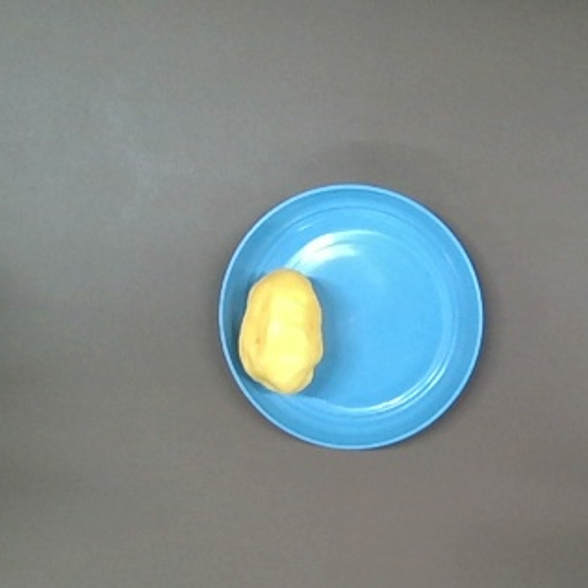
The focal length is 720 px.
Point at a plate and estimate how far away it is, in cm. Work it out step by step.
Position in the image: (390, 271)
Endpoints: (219, 316), (483, 316)
Apparent size = 483 - 219 = 264 px
Physical size ≈ 19.8 cm
Depth = focal length * physical size / apparent size = 720 * 19.8 / 264 = 54.0 cm
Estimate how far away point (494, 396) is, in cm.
56.5
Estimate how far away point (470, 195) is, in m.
0.543
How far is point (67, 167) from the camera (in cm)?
54.9
